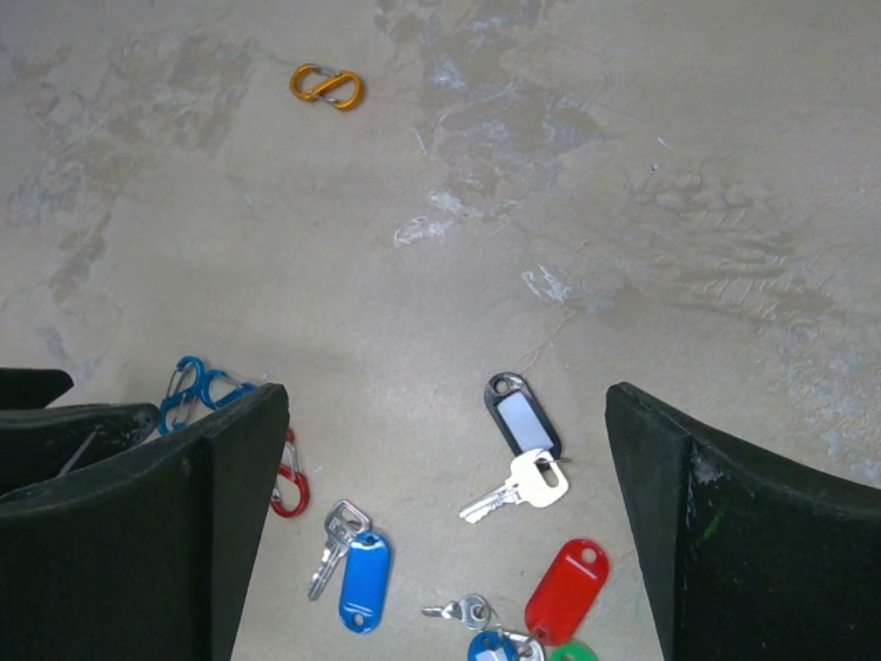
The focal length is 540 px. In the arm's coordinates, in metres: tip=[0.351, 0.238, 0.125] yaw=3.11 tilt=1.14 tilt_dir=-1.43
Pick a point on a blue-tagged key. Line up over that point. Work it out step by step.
Blue-tagged key: at (365, 581)
Spot straight below the gripper: (532, 419)
Offset right in the image ~ -0.085 m
Offset up in the image ~ -0.076 m
Image right, in the arm's axes = (cos(yaw), sin(yaw)) = (cos(3.11), sin(3.11)) = (-1.000, 0.032)
Image up, in the arm's axes = (-sin(yaw), cos(yaw)) = (-0.032, -1.000)
Move = offset right * image right + offset up * image up = -0.085 * (-1.000, 0.032) + (-0.076) * (-0.032, -1.000) = (0.087, 0.073) m
New position = tip + move = (0.351, 0.238) + (0.087, 0.073) = (0.438, 0.311) m
Distance to move = sqrt(0.087**2 + 0.073**2) = 0.114 m
Lined up to begin with (within 0.02 m)? 0.114 >= 0.02, so no
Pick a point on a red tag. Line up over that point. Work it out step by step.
Red tag: at (570, 585)
Spot straight below the gripper: (532, 419)
Offset right in the image ~ 0.013 m
Offset up in the image ~ -0.072 m
Image right, in the arm's axes = (cos(yaw), sin(yaw)) = (cos(3.11), sin(3.11)) = (-1.000, 0.032)
Image up, in the arm's axes = (-sin(yaw), cos(yaw)) = (-0.032, -1.000)
Move = offset right * image right + offset up * image up = 0.013 * (-1.000, 0.032) + (-0.072) * (-0.032, -1.000) = (-0.011, 0.072) m
New position = tip + move = (0.351, 0.238) + (-0.011, 0.072) = (0.340, 0.310) m
Distance to move = sqrt((-0.011)**2 + 0.072**2) = 0.073 m
Lined up to begin with (within 0.02 m)? 0.073 >= 0.02, so no
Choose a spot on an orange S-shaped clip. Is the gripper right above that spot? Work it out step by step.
Orange S-shaped clip: at (335, 79)
Spot straight below the gripper: (532, 419)
Offset right in the image ~ -0.106 m
Offset up in the image ~ 0.199 m
Image right, in the arm's axes = (cos(yaw), sin(yaw)) = (cos(3.11), sin(3.11)) = (-1.000, 0.032)
Image up, in the arm's axes = (-sin(yaw), cos(yaw)) = (-0.032, -1.000)
Move = offset right * image right + offset up * image up = -0.106 * (-1.000, 0.032) + 0.199 * (-0.032, -1.000) = (0.100, -0.202) m
New position = tip + move = (0.351, 0.238) + (0.100, -0.202) = (0.451, 0.036) m
Distance to move = sqrt(0.100**2 + (-0.202)**2) = 0.225 m
Lined up (within 0.02 m)? 0.225 >= 0.02, so no
